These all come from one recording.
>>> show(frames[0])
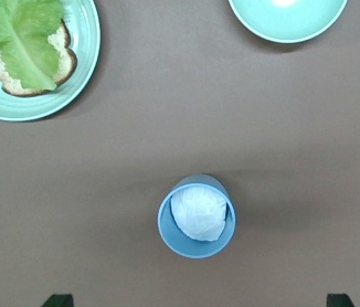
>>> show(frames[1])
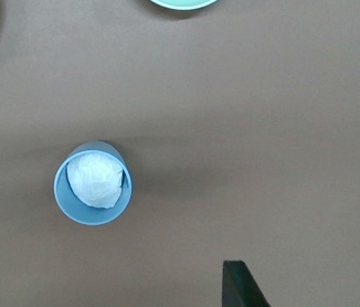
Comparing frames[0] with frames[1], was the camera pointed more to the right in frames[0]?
no
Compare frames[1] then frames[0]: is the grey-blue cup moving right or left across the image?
right
